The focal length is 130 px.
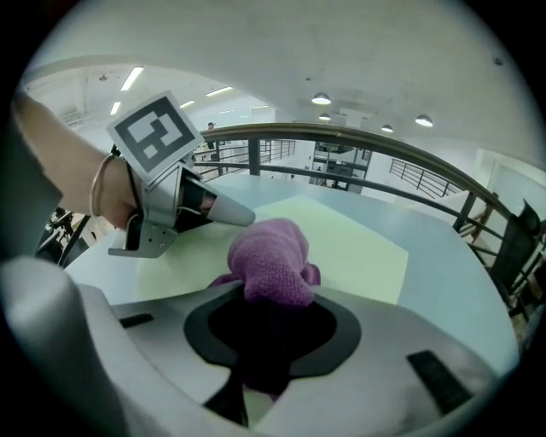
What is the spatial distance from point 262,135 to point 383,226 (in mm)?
649

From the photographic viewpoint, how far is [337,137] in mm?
486

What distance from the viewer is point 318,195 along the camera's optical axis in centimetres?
42.5

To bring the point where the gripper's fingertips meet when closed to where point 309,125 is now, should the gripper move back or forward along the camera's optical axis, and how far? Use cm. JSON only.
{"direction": "forward", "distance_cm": 39.1}

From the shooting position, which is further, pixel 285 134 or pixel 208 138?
pixel 208 138

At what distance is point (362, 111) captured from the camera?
3687 mm

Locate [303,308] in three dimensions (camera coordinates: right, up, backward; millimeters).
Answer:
(19, -55, -66)

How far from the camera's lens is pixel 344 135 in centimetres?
46.4

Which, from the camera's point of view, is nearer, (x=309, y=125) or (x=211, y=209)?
(x=211, y=209)

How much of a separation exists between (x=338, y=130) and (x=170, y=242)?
2.182 ft

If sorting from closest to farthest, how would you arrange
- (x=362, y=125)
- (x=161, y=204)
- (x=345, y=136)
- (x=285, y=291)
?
(x=285, y=291) < (x=161, y=204) < (x=345, y=136) < (x=362, y=125)

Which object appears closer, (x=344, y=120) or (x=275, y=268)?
(x=275, y=268)

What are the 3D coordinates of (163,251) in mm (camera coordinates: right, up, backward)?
(-120, -39, -117)

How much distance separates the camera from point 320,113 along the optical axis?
4.505 meters

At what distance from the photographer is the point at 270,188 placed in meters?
0.470

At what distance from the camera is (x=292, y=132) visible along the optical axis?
21.43 inches

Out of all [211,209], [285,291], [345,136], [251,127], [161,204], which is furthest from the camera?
[251,127]

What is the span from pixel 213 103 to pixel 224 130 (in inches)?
222.43

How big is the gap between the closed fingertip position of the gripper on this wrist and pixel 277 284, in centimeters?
4.0

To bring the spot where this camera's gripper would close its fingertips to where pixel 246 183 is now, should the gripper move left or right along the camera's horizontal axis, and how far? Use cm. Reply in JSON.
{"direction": "left", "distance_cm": 9.4}

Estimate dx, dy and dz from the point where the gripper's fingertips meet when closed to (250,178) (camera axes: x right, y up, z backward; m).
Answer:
(-0.090, 0.227, -0.478)

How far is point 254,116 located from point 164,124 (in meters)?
5.628

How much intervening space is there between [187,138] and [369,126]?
6.994 m

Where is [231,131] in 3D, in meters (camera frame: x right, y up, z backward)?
(-0.225, 0.485, -0.641)

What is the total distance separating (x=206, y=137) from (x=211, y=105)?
562.2cm

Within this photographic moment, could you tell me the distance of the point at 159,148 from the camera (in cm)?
7.9

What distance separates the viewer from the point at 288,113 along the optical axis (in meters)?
4.568
